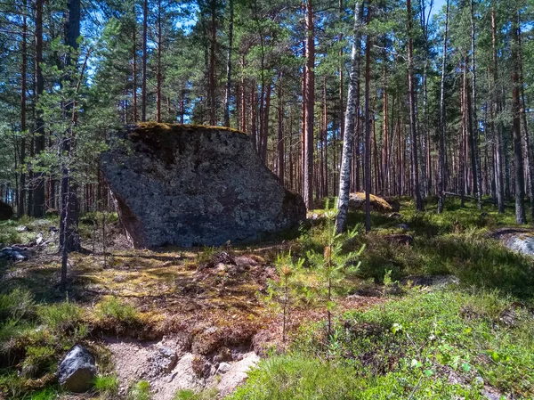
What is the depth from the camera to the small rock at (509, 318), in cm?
440.6
